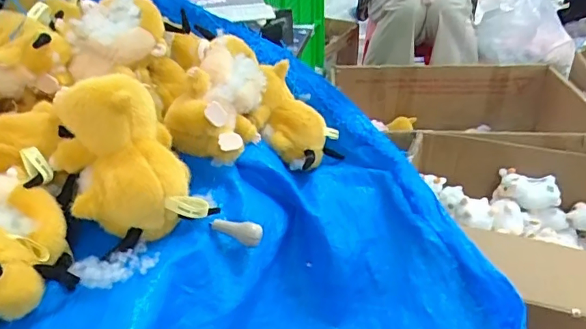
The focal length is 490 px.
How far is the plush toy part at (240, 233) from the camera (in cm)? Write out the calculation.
Edge pixels: (214, 220), (259, 242)
True size ≈ 4.7 cm
Apparent size = √((259 − 214)² + (242 − 220)²) = 50 px
Distance = focal length × true size / apparent size = 490 × 4.7 / 50 = 46.1 cm
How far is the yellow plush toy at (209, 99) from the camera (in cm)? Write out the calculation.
Edge pixels: (219, 35), (219, 165)
True size ≈ 14.2 cm
Apparent size = 165 − 35 = 130 px
Distance = focal length × true size / apparent size = 490 × 14.2 / 130 = 53.5 cm
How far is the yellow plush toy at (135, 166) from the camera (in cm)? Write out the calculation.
Edge pixels: (67, 86), (158, 239)
True size ≈ 15.5 cm
Apparent size = √((158 − 67)² + (239 − 86)²) = 178 px
Distance = focal length × true size / apparent size = 490 × 15.5 / 178 = 42.7 cm
